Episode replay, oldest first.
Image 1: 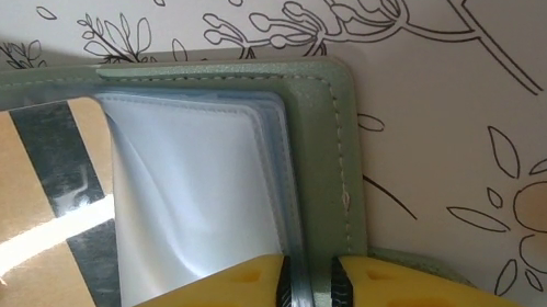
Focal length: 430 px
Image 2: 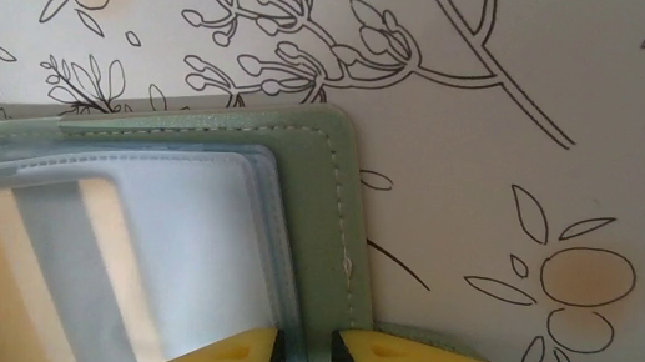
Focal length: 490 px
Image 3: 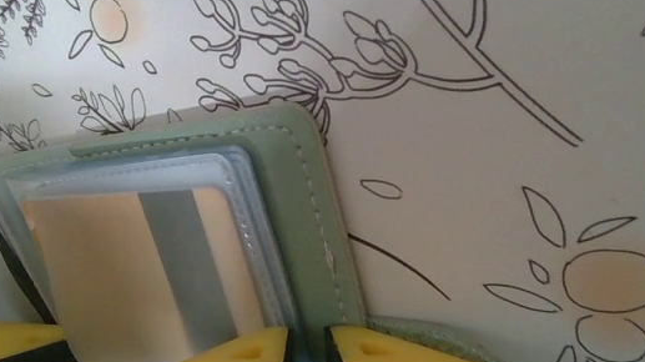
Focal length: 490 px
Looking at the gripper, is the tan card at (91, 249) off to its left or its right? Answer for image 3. Left.
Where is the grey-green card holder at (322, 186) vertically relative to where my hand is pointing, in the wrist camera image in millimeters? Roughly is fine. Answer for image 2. Offset is 34 millimetres up.
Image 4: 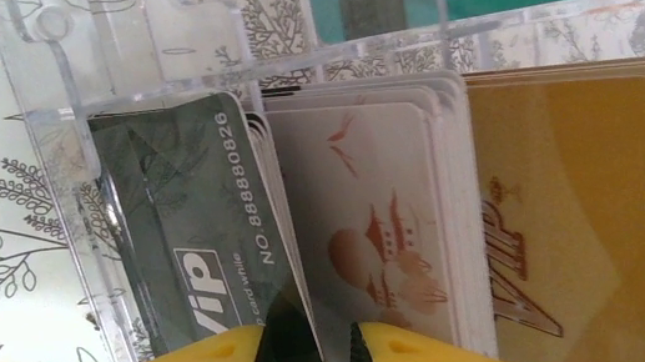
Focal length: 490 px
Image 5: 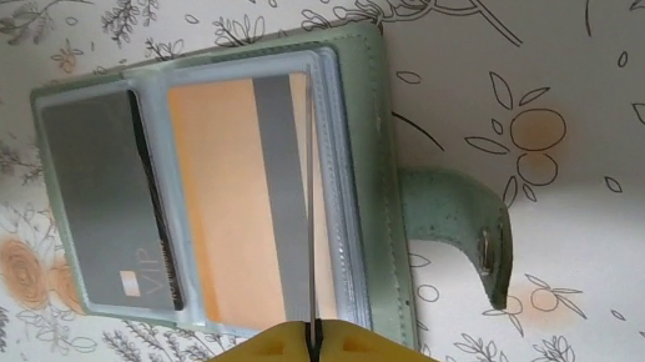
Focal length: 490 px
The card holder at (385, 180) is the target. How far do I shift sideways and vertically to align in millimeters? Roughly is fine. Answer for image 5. 22 millimetres to the right and 7 millimetres up, then it's aligned.
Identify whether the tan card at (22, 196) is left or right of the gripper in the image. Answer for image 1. Hmm, left.
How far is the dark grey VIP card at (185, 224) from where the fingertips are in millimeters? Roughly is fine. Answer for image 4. Approximately 34 millimetres.
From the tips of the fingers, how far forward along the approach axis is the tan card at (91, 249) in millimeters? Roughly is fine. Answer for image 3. 15 millimetres or so.
